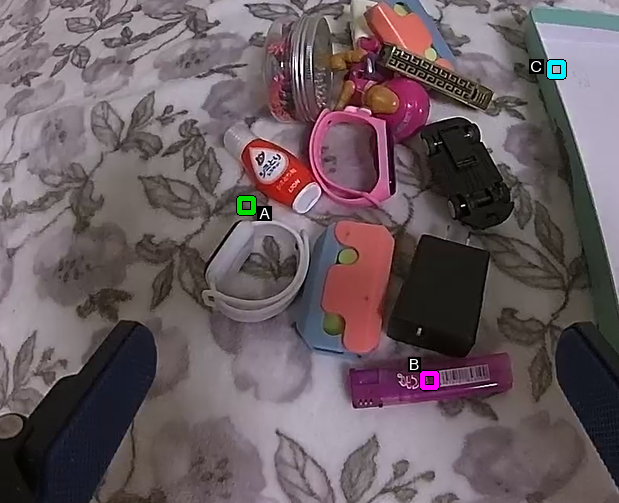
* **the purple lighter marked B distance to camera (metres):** 0.221
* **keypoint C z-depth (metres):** 0.309
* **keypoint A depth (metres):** 0.290
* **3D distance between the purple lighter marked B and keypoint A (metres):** 0.150
